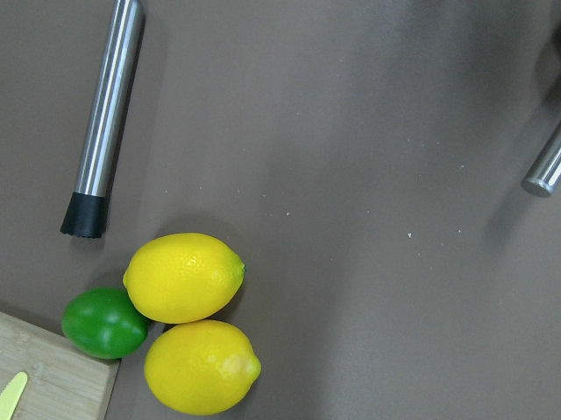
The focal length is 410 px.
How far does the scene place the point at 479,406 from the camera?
30.6 cm

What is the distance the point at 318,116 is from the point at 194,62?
11.8 cm

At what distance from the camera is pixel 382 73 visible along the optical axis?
32.2 centimetres

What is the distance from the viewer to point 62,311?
35.9 centimetres

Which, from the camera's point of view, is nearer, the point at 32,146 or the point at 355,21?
the point at 355,21

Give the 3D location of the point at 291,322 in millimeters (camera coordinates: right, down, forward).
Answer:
(8, 92, 329)

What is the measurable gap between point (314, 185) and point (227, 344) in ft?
0.453

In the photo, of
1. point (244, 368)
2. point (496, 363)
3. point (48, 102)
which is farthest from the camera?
point (48, 102)

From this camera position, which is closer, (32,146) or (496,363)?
(496,363)

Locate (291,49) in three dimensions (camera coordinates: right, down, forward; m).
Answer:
(0.008, -0.132, 0.334)

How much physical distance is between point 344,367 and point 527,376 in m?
0.136

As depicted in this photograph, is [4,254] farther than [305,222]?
Yes

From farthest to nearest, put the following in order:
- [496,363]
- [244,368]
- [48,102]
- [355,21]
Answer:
[48,102]
[355,21]
[496,363]
[244,368]

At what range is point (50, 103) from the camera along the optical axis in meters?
0.366

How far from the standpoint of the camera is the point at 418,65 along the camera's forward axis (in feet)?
1.045

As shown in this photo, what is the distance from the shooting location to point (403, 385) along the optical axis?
31.5 centimetres

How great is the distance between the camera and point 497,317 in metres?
0.306

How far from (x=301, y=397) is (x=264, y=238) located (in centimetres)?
13.1

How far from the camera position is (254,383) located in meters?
0.332

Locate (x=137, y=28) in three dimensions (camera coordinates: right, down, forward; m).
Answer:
(-0.122, -0.153, 0.342)

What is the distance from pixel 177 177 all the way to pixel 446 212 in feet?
0.724

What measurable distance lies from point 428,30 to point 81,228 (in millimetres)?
320

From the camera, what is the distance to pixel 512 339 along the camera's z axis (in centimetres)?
30.4
